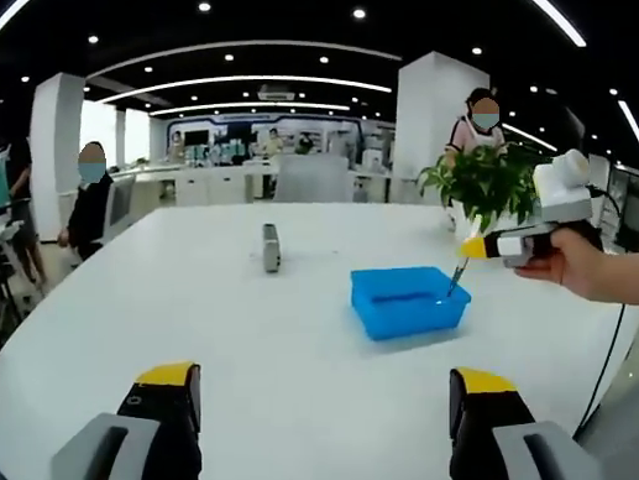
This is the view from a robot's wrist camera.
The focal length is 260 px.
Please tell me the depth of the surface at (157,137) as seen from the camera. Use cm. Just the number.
462
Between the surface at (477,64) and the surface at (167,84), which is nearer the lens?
surface at (477,64)
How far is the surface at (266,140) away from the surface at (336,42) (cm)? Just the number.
254
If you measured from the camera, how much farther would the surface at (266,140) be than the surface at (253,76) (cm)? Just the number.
99
